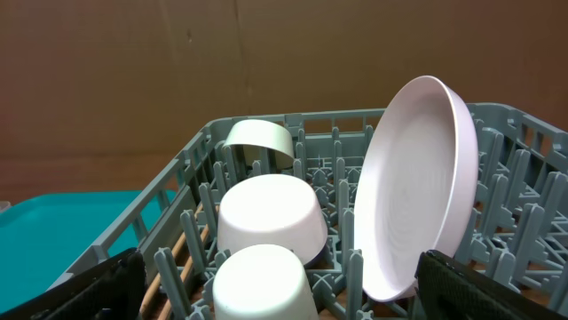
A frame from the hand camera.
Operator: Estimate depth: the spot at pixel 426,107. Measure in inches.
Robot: 9.6 in
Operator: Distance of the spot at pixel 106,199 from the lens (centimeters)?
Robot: 49.2 cm
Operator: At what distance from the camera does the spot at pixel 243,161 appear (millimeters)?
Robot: 446 mm
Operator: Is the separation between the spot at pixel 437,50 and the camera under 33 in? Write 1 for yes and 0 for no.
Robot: 1
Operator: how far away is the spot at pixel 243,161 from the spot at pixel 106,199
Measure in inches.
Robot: 10.1 in
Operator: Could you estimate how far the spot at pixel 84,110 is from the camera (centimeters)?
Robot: 65.6 cm
